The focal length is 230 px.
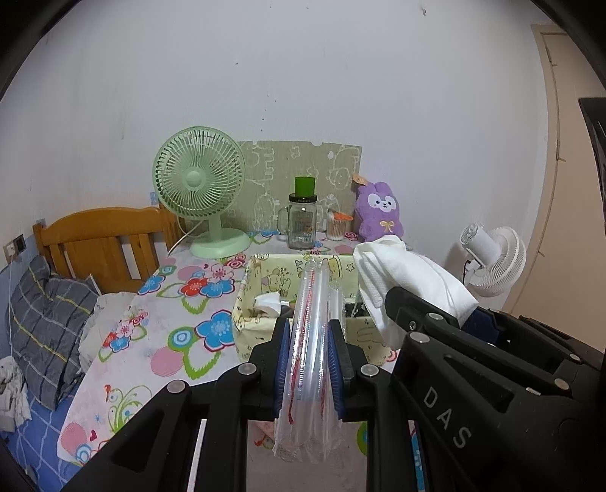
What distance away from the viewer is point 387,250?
125 mm

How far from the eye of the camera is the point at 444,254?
83.3cm

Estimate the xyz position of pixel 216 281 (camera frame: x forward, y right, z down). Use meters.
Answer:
(0.464, -0.188, 0.035)

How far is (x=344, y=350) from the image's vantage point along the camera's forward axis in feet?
0.293

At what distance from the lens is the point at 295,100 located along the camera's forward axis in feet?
1.775

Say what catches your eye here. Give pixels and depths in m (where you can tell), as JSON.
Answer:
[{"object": "pillow", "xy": [49, 314]}, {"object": "pale yellow fabric basket", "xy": [258, 272], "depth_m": 0.359}]

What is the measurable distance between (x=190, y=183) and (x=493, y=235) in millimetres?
986

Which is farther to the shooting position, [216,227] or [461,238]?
[461,238]

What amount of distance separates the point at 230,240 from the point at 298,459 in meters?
0.525

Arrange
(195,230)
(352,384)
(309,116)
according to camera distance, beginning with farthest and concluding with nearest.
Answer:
(195,230) > (309,116) > (352,384)

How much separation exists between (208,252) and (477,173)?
3.233 feet

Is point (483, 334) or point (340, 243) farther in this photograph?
point (340, 243)

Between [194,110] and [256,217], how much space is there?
1.305ft

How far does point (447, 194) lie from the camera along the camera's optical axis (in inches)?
28.15

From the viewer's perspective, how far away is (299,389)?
0.090 m

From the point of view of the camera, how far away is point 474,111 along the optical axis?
0.558 metres

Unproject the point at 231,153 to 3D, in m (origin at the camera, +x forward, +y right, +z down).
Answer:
(0.421, -0.152, -0.227)

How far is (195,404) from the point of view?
0.206ft
